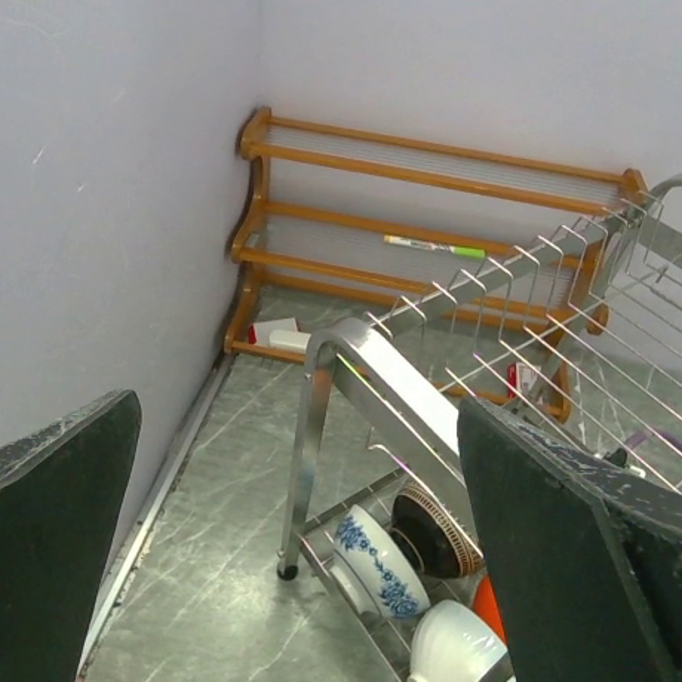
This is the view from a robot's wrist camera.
The distance from the fingertips to the white bowl located at (x=372, y=571) is 42.2cm.
